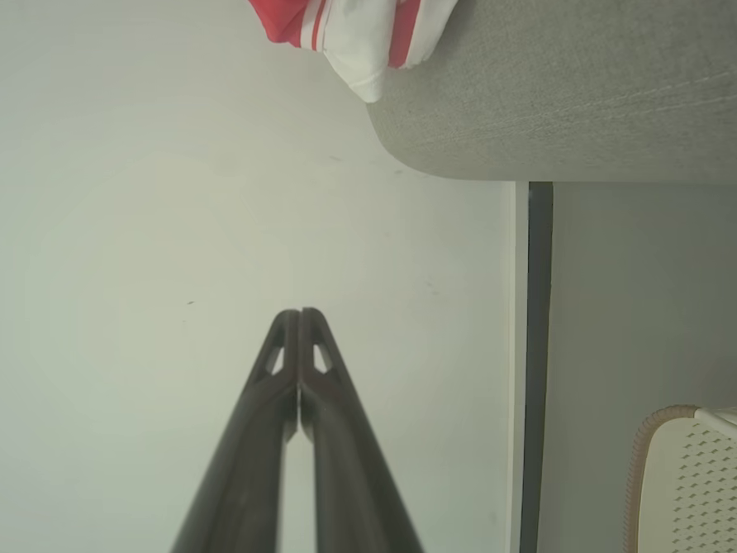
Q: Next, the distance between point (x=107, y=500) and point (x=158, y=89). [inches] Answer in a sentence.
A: distance from point (x=107, y=500) to point (x=158, y=89) is roughly 26.1in
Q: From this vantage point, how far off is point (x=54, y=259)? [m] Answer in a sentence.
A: In camera coordinates, point (x=54, y=259) has a depth of 0.527m.
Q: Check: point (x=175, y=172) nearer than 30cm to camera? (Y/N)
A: N
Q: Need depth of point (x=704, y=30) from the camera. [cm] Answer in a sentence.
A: The z-distance from the camera to point (x=704, y=30) is 15.2cm.
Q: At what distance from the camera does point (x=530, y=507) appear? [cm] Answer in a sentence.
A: The range from the camera to point (x=530, y=507) is 80.1cm.
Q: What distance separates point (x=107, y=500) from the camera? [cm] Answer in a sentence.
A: Point (x=107, y=500) appears at a camera distance of 60.6cm.
